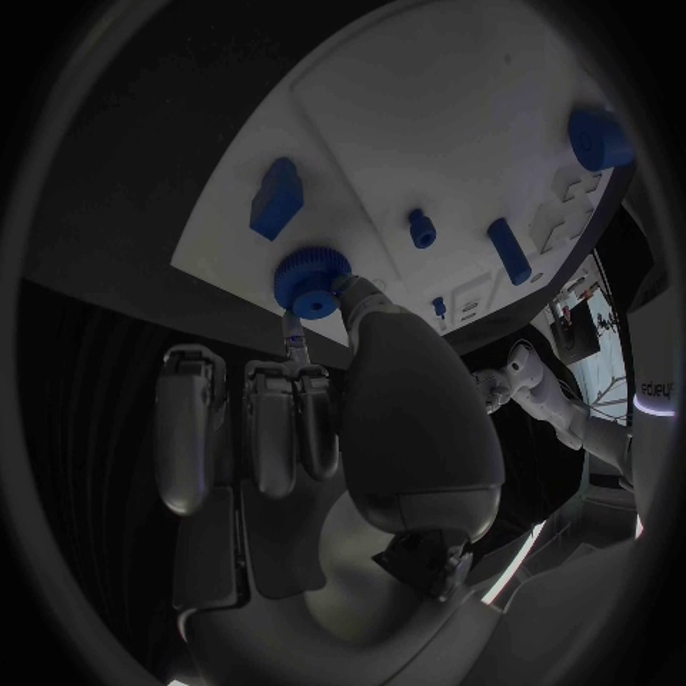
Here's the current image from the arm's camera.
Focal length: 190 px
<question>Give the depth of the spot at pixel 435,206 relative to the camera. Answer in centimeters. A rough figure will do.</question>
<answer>~9 cm</answer>
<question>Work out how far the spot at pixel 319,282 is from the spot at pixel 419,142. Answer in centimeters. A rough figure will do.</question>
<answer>~9 cm</answer>
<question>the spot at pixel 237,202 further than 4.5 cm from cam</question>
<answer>Yes</answer>
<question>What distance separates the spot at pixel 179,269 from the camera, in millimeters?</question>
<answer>~110 mm</answer>
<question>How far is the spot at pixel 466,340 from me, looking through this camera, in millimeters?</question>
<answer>~463 mm</answer>
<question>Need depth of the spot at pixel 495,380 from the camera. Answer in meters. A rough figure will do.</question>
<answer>~0.36 m</answer>
